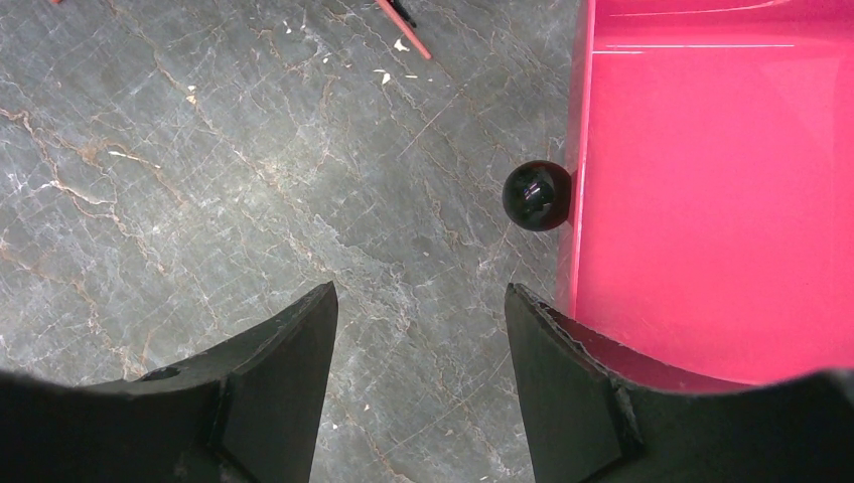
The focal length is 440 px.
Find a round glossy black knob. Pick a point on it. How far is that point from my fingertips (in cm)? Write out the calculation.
Where the fingertips would meet: pixel (420, 292), depth ~ 15.0 cm
Round glossy black knob: pixel (538, 185), depth ~ 17.9 cm
Ahead = object depth - fingertip depth = 17.9 - 15.0 = 2.9 cm
Right of the fingertips ~ 4.8 cm
Down from the fingertips ~ -4.0 cm
Straight-line distance = sqrt(ahead**2 + right**2 + down**2) = sqrt(2.9**2 + 4.8**2 + (-4.0)**2) = 6.9 cm
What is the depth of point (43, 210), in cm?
27.5
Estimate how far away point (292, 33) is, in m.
0.292
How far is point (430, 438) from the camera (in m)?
0.290
